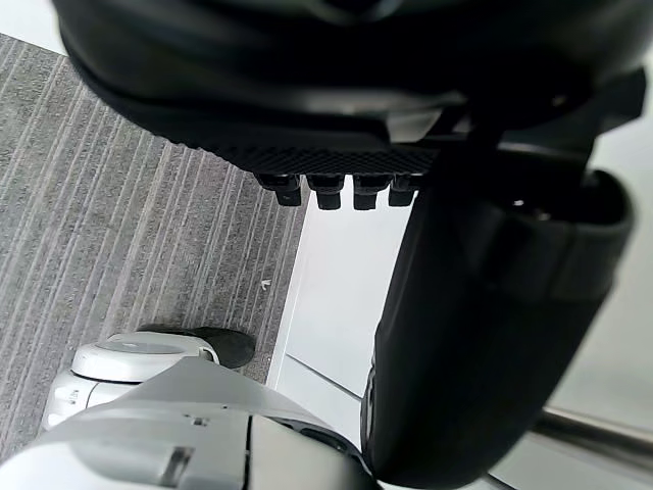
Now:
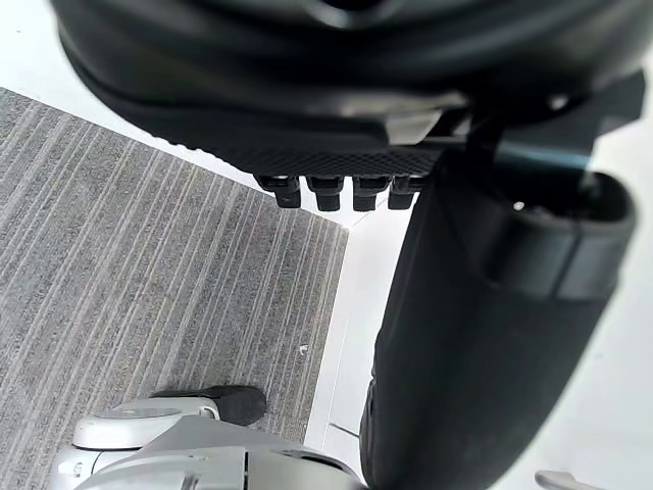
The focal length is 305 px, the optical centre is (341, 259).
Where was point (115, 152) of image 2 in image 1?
[43, 70]
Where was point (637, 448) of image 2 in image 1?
hidden
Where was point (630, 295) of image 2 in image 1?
hidden
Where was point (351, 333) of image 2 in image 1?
[307, 263]
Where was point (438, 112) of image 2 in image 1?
on the gripper
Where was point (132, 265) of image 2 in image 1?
[68, 195]
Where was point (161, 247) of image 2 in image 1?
[99, 175]
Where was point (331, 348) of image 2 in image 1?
[294, 282]
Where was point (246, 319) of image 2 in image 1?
[200, 252]
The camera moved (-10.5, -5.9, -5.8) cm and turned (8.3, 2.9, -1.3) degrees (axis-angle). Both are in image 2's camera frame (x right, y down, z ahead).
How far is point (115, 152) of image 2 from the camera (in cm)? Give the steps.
Match in image 1: (43, 70)
Lens distortion: too large to triangulate
Depth by eye: about 60.0 cm
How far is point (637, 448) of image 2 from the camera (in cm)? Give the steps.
Match in image 1: hidden, so can't triangulate
Depth by eye: about 17.3 cm
